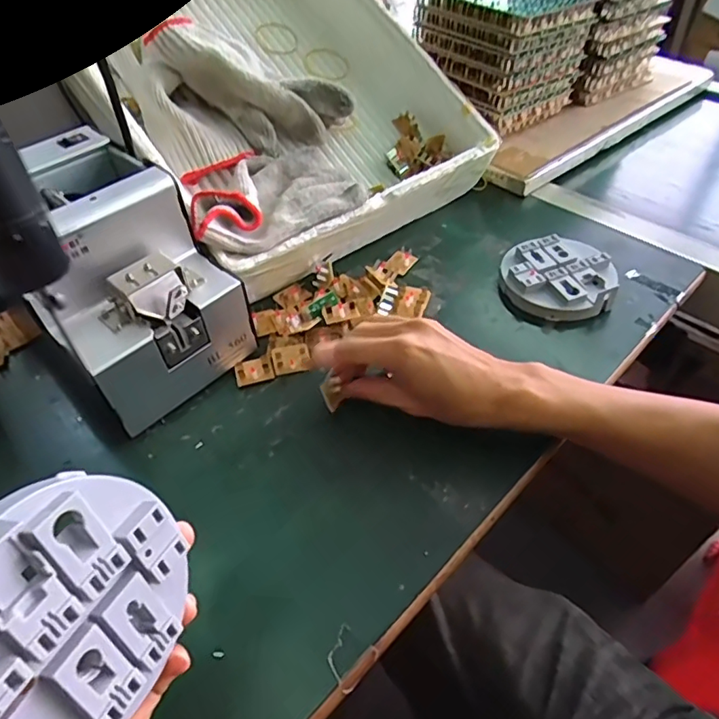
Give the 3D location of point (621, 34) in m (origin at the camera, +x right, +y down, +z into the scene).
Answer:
(0.335, -0.415, 0.674)

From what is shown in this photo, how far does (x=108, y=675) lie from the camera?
21.6 centimetres

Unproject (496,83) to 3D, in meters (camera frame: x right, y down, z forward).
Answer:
(0.154, -0.311, 0.598)

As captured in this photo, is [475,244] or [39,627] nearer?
[39,627]

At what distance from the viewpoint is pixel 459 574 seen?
530 millimetres

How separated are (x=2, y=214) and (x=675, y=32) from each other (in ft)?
7.47

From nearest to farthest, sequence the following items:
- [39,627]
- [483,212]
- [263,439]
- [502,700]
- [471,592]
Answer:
[39,627] → [263,439] → [502,700] → [471,592] → [483,212]

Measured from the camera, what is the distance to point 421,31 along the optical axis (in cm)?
64.5

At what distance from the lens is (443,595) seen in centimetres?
52.5

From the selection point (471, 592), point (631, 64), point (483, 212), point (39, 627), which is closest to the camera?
point (39, 627)

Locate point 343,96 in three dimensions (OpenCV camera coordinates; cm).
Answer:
(-1.6, -26.9, 55.0)

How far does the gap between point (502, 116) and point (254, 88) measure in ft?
0.94

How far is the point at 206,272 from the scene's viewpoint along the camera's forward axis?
417 millimetres

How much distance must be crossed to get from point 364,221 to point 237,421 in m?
0.22

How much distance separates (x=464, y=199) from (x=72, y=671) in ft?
1.84

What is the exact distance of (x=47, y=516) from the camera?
20.4 centimetres

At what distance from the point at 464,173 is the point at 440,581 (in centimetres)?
39.3

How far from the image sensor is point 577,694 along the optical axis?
0.44 meters

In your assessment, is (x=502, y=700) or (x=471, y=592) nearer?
(x=502, y=700)

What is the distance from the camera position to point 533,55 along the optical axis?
23.23 inches

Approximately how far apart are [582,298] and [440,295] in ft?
0.42

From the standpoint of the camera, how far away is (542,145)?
675 millimetres

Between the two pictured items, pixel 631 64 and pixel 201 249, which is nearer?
pixel 201 249
